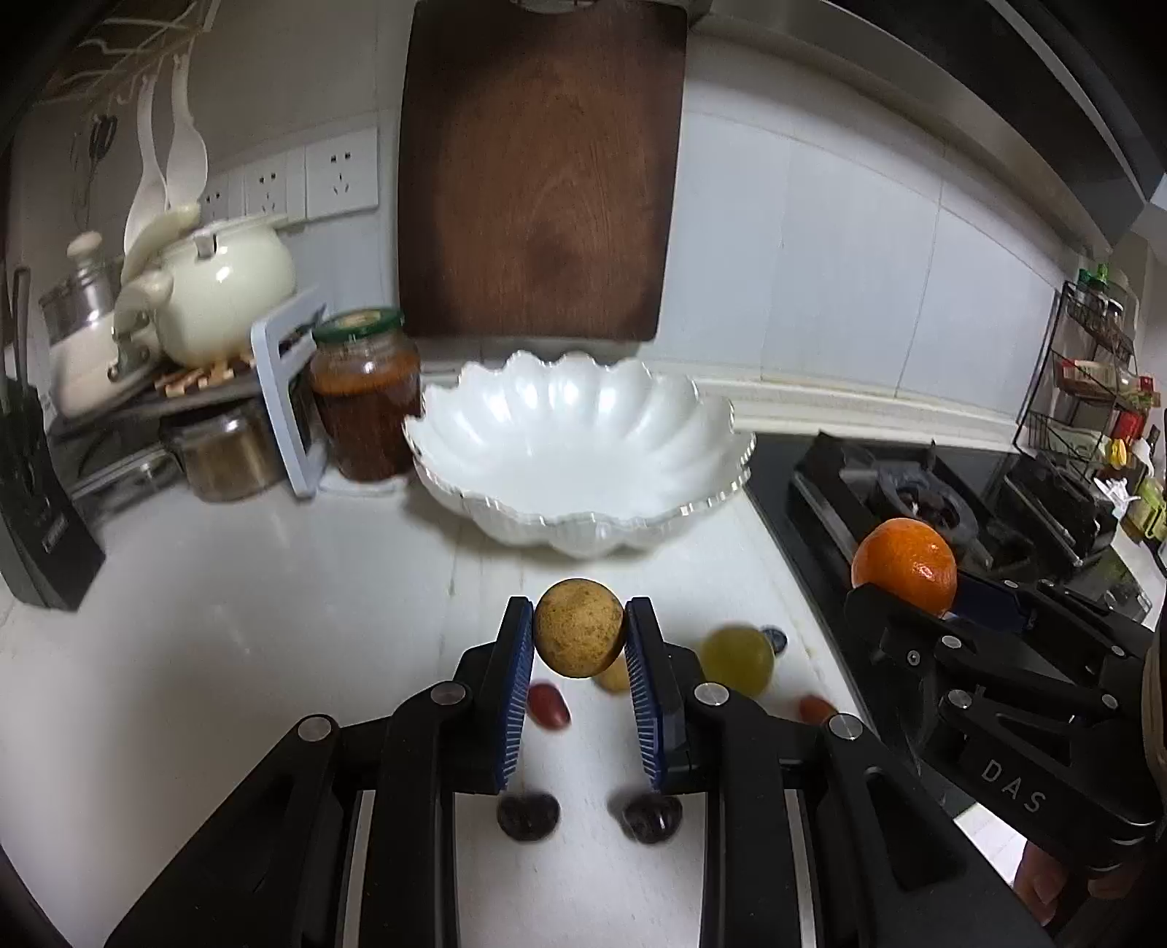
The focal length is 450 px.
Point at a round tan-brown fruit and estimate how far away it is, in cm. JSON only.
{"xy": [579, 626], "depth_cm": 11.0}
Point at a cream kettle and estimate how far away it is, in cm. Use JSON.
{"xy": [218, 285], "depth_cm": 25.4}
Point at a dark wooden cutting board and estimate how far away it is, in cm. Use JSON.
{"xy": [540, 168], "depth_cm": 33.7}
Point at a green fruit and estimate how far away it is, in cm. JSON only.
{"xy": [737, 660], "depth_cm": 21.5}
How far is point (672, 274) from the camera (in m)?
0.438
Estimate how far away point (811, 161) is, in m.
0.350
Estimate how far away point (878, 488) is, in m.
0.339
